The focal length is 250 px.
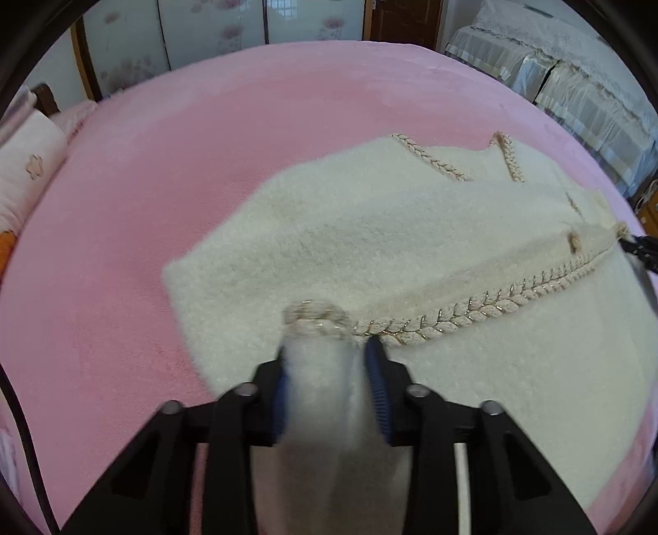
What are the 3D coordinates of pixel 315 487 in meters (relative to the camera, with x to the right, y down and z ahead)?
(-0.005, 0.089, 0.081)

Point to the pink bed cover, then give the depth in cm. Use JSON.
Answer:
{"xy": [164, 164], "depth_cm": 23.1}

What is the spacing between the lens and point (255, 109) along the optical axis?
0.294 m

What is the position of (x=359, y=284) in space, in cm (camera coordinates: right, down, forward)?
(1.8, 0.3, 14.0)

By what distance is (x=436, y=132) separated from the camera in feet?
0.861

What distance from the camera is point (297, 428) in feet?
0.306

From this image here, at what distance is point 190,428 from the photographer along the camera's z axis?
0.202 ft

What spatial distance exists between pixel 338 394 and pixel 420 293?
0.230 ft

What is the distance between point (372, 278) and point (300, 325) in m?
0.050

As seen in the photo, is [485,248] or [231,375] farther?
[485,248]

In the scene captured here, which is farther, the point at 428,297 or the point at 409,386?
the point at 428,297

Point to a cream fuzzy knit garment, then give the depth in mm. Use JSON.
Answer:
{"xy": [350, 230], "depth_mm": 157}

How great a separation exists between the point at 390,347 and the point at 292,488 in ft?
0.273

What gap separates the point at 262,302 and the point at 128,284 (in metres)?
0.117

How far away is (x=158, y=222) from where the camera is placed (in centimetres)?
18.2

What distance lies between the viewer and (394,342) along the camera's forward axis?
0.399 feet

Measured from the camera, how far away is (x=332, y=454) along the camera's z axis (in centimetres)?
8.9

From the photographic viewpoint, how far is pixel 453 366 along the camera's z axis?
113mm

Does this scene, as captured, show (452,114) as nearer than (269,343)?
No
